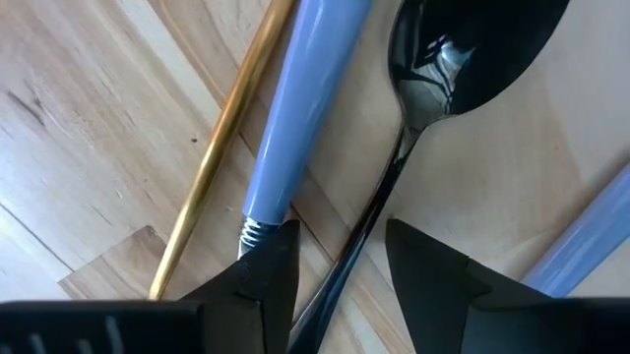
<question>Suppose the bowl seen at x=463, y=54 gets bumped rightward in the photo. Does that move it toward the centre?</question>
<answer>No.</answer>
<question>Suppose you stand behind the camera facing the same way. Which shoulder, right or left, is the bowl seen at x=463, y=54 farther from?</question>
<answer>Left.</answer>
